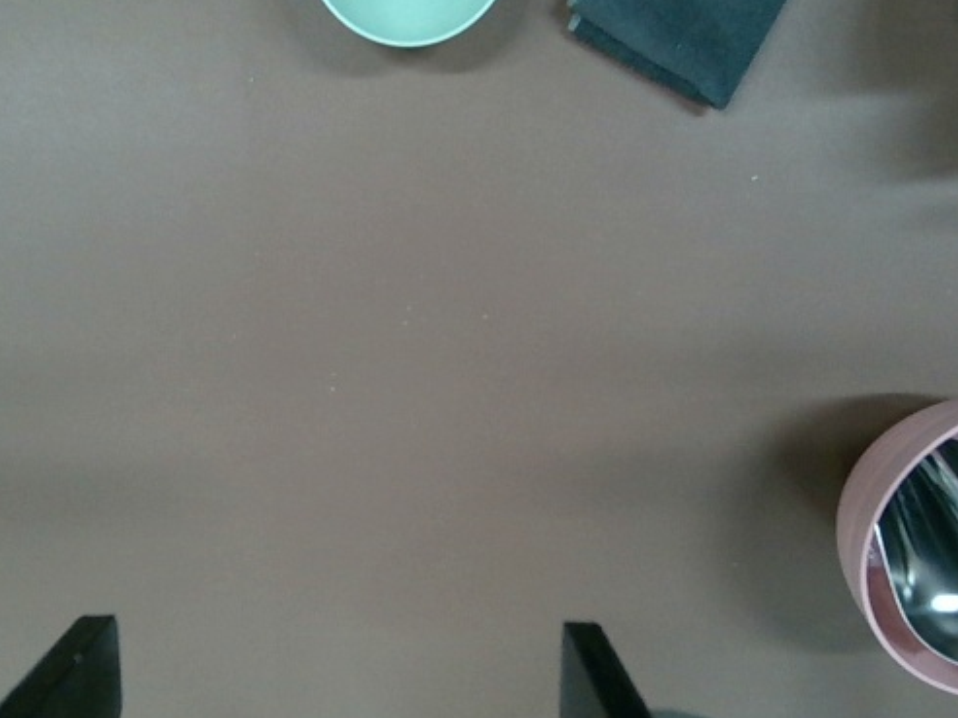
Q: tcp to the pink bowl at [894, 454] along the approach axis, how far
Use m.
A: 0.284 m
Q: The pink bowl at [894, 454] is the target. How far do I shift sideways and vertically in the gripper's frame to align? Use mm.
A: 315 mm right; 28 mm down
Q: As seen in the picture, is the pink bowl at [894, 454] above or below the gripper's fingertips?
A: above
